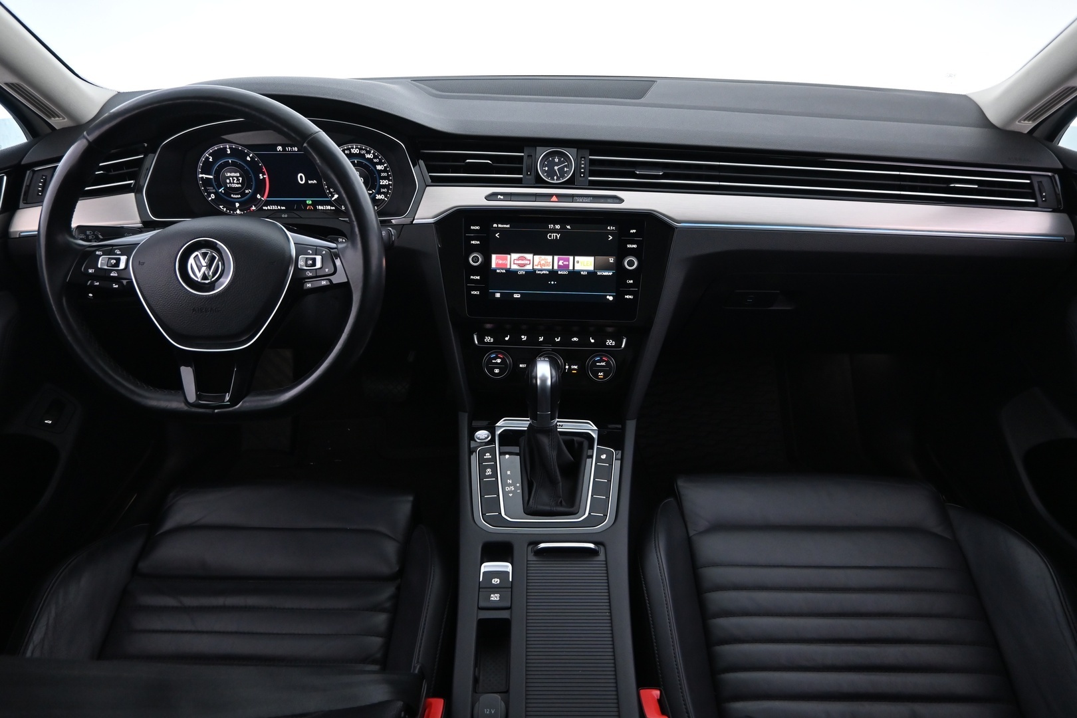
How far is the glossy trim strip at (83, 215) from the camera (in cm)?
92.2
